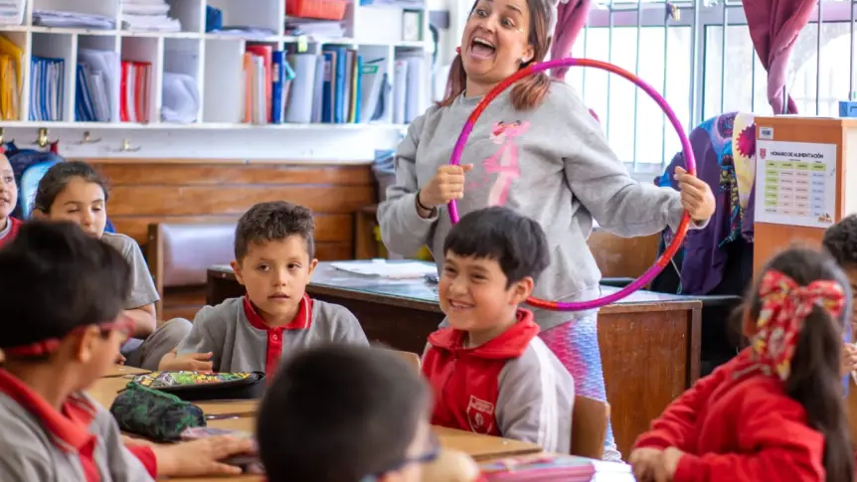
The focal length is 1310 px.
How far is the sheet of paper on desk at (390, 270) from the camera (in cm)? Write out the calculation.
Edges: (333, 268), (436, 270)
Actual size: about 38.2 cm
Size in pixels = sqrt((436 - 333)^2 + (270 - 268)^2) = 103 px
Depth = focal length * actual size / size in pixels = 1310 * 38.2 / 103 = 485.8 cm
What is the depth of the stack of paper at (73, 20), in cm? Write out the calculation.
Edges: (32, 17), (115, 21)
Actual size: about 36.5 cm
Size in pixels = sqrt((115 - 32)^2 + (21 - 17)^2) = 83 px
Depth = focal length * actual size / size in pixels = 1310 * 36.5 / 83 = 576.1 cm
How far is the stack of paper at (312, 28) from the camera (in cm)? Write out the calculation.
Edges: (285, 27), (346, 31)
Actual size: about 29.6 cm
Size in pixels = sqrt((346 - 285)^2 + (31 - 27)^2) = 61 px
Depth = focal length * actual size / size in pixels = 1310 * 29.6 / 61 = 635.7 cm
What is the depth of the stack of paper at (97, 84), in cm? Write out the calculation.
Edges: (99, 49), (99, 121)
Actual size: about 32.1 cm
Size in pixels = 121 - 49 = 72 px
Depth = focal length * actual size / size in pixels = 1310 * 32.1 / 72 = 584.0 cm
